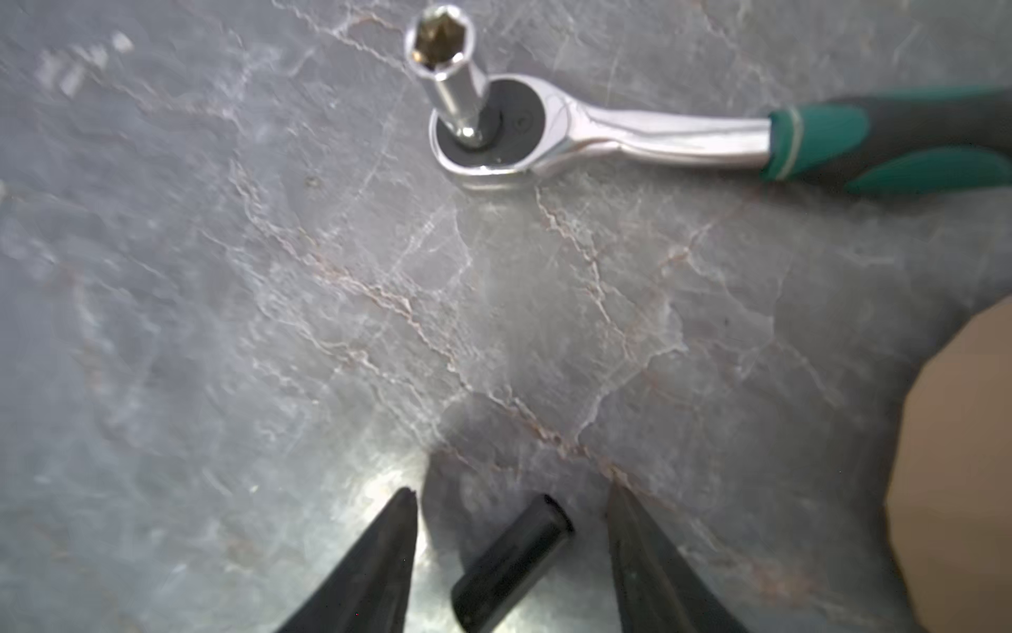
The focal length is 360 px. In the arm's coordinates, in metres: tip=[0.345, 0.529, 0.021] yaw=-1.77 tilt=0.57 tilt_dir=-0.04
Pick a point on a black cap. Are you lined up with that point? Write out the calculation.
Black cap: pixel (512, 565)
Where the gripper would land: (510, 496)
Error right in the picture: about 0.001 m
Error up in the picture: about -0.014 m
Picture right, in the arm's axes = (cos(yaw), sin(yaw)) = (cos(-1.77), sin(-1.77)) = (-0.198, -0.980)
Picture up, in the arm's axes = (-sin(yaw), cos(yaw)) = (0.980, -0.198)
Move = error right * picture right + error up * picture up = 0.001 * (-0.198, -0.980) + (-0.014) * (0.980, -0.198) = (-0.014, 0.002) m
Target = tip + move = (0.345, 0.529) + (-0.014, 0.002) = (0.331, 0.531) m
Length of the move = sqrt((-0.014)^2 + 0.002^2) = 0.014 m
Lined up (within 0.02 m)? 0.014 < 0.02, so yes
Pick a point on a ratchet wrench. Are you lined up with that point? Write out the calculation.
Ratchet wrench: pixel (547, 131)
Where the gripper would land: (510, 496)
Error right in the picture: about 0.011 m
Error up in the picture: about 0.090 m
Picture right, in the arm's axes = (cos(yaw), sin(yaw)) = (cos(-1.77), sin(-1.77)) = (-0.198, -0.980)
Picture up, in the arm's axes = (-sin(yaw), cos(yaw)) = (0.980, -0.198)
Move = error right * picture right + error up * picture up = 0.011 * (-0.198, -0.980) + 0.090 * (0.980, -0.198) = (0.086, -0.029) m
Target = tip + move = (0.345, 0.529) + (0.086, -0.029) = (0.431, 0.500) m
Length of the move = sqrt(0.086^2 + (-0.029)^2) = 0.091 m
Lined up (within 0.02 m)? 0.091 >= 0.02, so no
